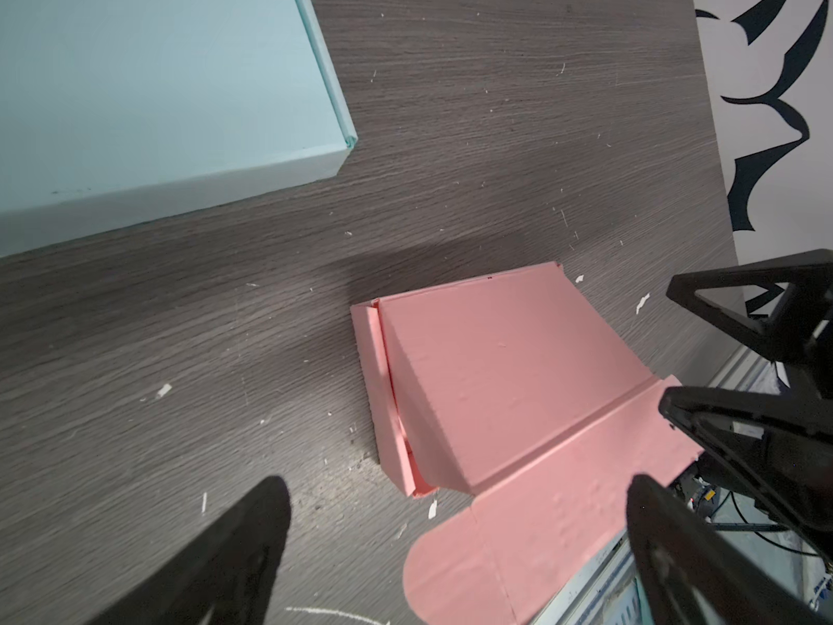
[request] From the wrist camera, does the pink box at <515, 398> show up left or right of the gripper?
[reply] The answer is right.
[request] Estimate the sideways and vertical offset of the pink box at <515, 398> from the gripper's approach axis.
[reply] Move 1.3 in to the right and 1.2 in down.
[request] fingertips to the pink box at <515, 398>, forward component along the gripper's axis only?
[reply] Close to 2.8 in.
